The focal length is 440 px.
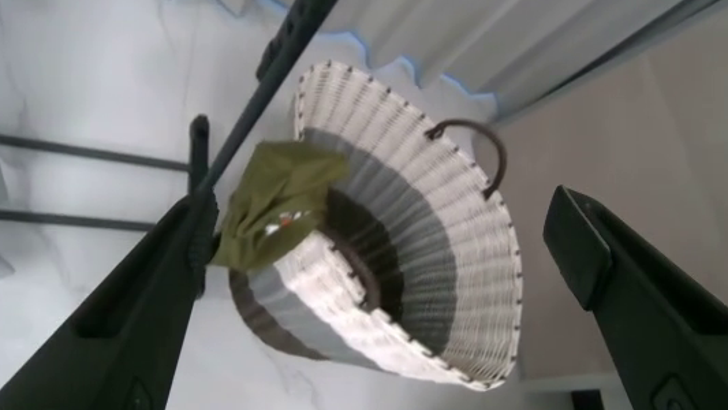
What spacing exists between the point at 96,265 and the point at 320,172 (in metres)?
0.54

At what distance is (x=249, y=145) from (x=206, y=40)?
290 millimetres

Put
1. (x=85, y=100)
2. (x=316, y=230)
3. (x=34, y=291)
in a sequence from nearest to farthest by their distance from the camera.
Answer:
(x=316, y=230), (x=34, y=291), (x=85, y=100)

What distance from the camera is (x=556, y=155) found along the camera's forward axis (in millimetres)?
1258

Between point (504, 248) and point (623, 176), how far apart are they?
1.894ft

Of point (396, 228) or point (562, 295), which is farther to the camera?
point (562, 295)

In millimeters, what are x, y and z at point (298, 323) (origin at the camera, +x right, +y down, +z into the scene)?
(-108, 194, 722)

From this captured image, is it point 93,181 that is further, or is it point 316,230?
point 93,181

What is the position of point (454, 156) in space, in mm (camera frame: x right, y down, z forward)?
(147, -79, 734)

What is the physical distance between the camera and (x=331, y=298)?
0.60 meters

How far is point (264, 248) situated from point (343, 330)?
177mm

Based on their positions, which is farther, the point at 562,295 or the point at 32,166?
the point at 562,295

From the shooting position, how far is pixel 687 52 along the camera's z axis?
103.8 cm

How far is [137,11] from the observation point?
1.01 meters

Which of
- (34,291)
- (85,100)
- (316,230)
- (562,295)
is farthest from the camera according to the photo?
(562,295)

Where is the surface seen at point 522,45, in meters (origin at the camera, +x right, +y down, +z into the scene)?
(0.471, -0.473, 1.340)

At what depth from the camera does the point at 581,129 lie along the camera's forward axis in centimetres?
121.5

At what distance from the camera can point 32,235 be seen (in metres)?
0.76

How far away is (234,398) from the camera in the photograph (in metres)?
0.83

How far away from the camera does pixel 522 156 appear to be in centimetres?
134.1

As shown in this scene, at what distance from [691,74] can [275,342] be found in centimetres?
108.9

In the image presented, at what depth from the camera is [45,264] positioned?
0.75 meters

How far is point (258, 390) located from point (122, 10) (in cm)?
89.2
